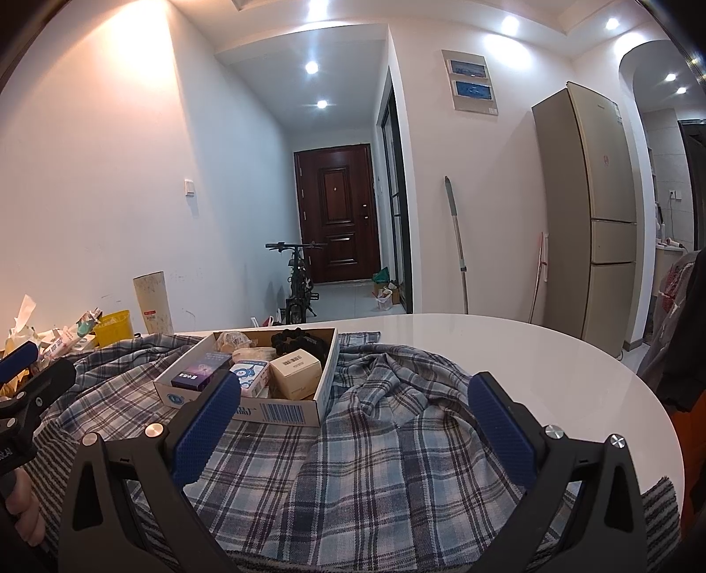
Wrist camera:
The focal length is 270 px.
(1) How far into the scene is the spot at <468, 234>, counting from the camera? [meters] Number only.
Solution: 1.50
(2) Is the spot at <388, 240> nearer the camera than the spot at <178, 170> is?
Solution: No.
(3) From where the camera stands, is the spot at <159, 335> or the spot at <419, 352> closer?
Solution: spot at <419, 352>
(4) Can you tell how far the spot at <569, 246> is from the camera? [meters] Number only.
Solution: 1.25
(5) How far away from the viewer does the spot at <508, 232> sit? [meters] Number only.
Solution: 1.49
